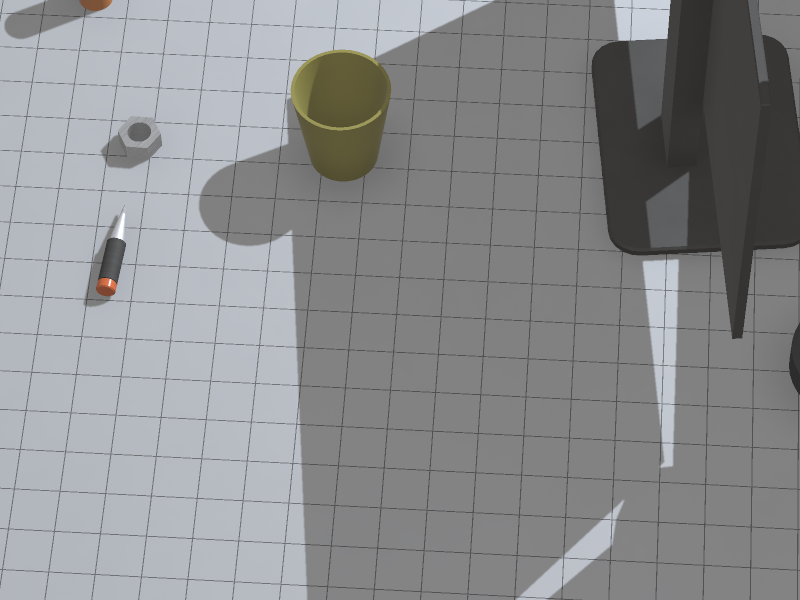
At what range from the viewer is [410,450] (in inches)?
109.49

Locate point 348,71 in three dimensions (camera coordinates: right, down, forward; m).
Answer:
(-0.043, -0.192, 2.904)

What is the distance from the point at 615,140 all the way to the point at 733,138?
292 millimetres

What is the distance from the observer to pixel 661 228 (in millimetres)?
2884

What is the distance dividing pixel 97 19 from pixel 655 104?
49.4cm

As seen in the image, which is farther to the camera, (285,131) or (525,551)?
(285,131)

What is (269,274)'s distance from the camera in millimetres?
2876

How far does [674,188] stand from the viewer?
2906 millimetres

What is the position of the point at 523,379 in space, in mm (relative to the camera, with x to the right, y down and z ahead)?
(100, 65, 2816)

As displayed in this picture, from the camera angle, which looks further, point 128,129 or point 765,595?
point 128,129

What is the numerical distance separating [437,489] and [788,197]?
0.403m

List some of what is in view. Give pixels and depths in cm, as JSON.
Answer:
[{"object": "monitor", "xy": [700, 141], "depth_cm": 293.2}, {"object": "nut", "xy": [137, 128], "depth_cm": 294.9}]

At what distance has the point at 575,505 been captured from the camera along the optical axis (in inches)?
108.31

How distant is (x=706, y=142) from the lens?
2.931m

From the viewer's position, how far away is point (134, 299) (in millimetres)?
2864

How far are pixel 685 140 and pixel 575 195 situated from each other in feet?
0.344

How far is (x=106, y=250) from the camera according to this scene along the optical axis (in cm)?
287.4
